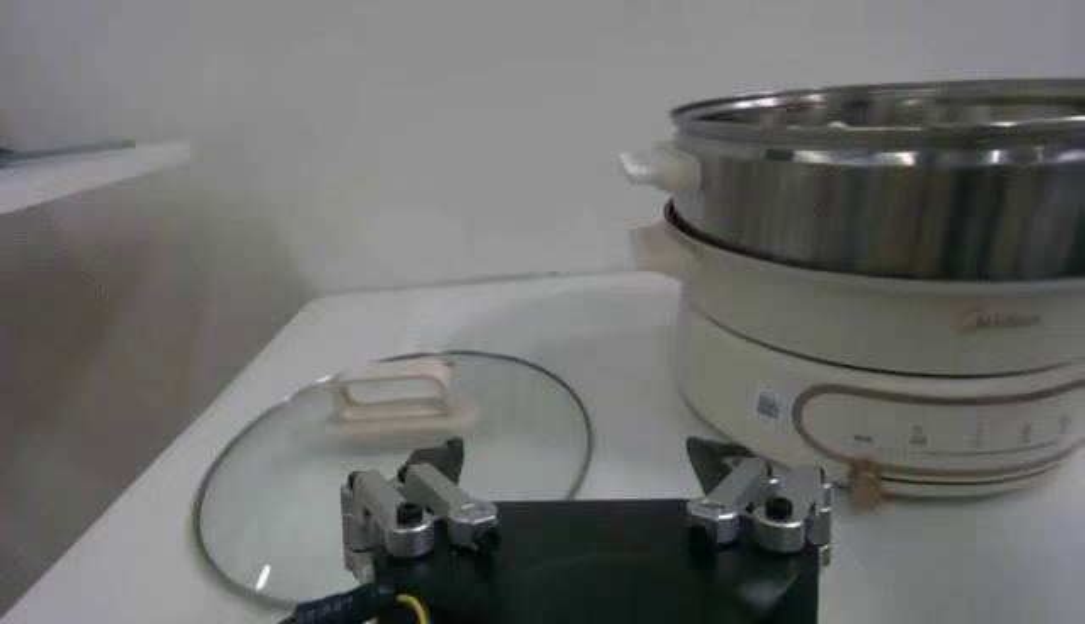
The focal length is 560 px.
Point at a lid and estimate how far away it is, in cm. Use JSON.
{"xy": [265, 516], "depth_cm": 36.8}
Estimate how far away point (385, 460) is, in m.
0.412
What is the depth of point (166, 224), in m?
0.696
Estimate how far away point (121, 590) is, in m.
0.324
